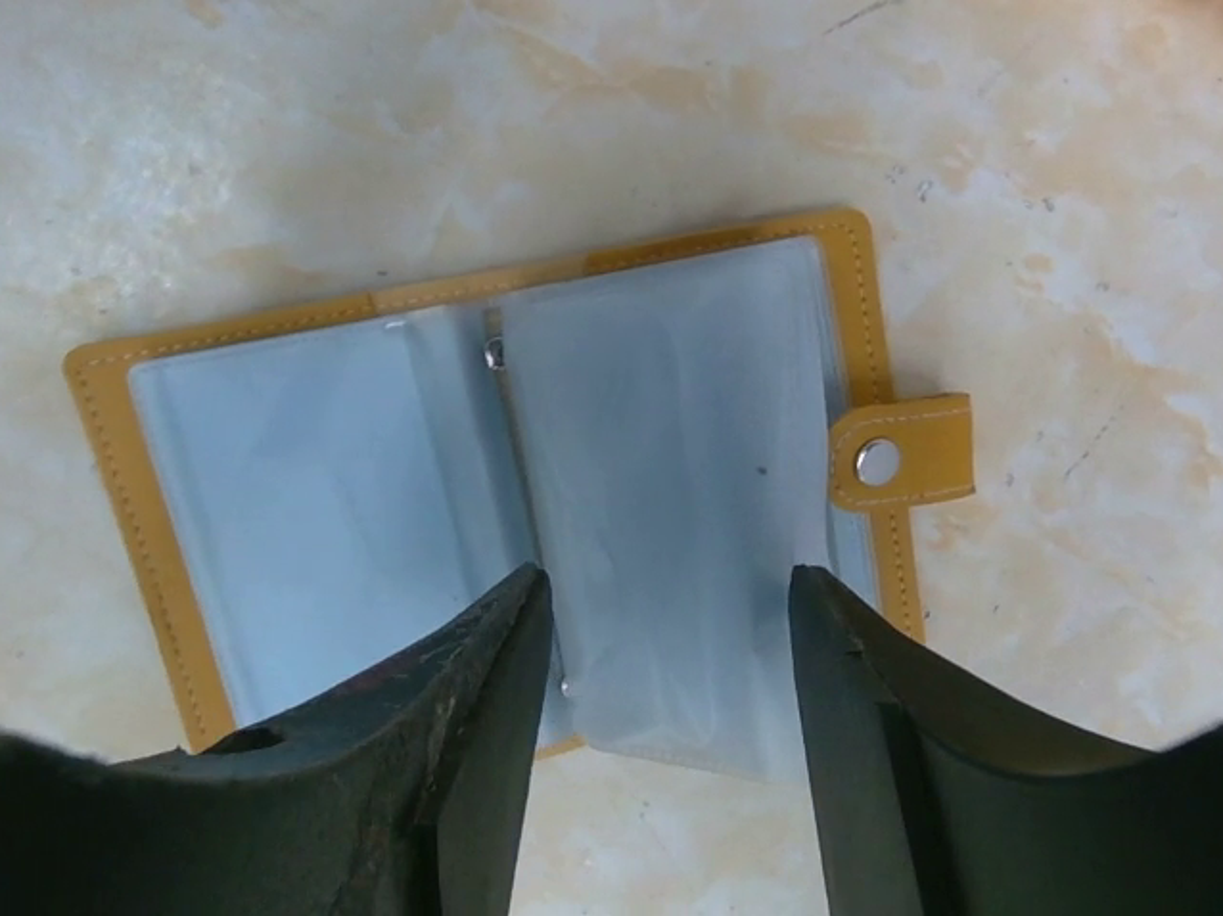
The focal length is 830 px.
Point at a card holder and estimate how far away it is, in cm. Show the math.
Position in the image: (568, 412)
Edges: (152, 613), (969, 465)
Apparent size = √((969 - 152)² + (613 - 465)²) = 830 px
True size ≈ 17.1 cm
Depth = focal length × true size / apparent size = 830 × 17.1 / 830 = 17.1 cm
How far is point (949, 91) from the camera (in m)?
0.171
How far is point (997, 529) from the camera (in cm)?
19.0
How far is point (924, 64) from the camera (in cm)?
17.0
